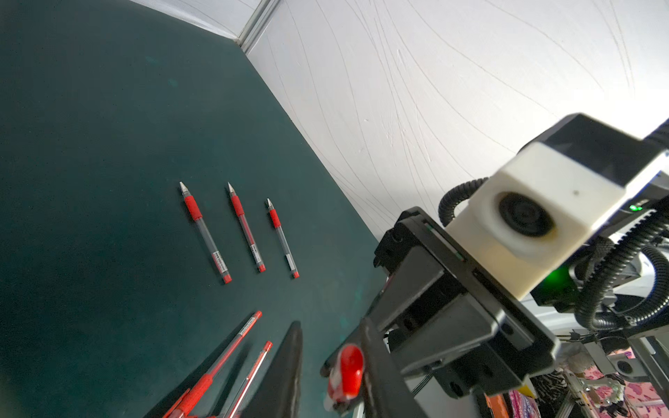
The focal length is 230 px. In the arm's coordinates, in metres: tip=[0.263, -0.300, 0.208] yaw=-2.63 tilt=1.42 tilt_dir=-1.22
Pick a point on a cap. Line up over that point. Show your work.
Cap: pixel (345, 372)
Where the gripper would land: (150, 417)
Offset right in the image ≈ 0.004 m
Offset up in the image ≈ -0.014 m (measured parallel to the ground, though from here the point appears above the landing spot)
Image right, in the arm's axes = (cos(yaw), sin(yaw)) = (cos(-2.63), sin(-2.63)) = (-0.872, -0.490)
Image up, in the arm's axes = (-sin(yaw), cos(yaw)) = (0.490, -0.872)
Move = offset right * image right + offset up * image up = 0.004 * (-0.872, -0.490) + (-0.014) * (0.490, -0.872) = (-0.010, 0.010) m
New position = tip + move = (0.263, -0.300) + (-0.010, 0.010) = (0.253, -0.290) m
Distance to move = sqrt((-0.010)^2 + 0.010^2) = 0.014 m
Lined up before the move (within 0.02 m)? 0.014 < 0.02, so yes
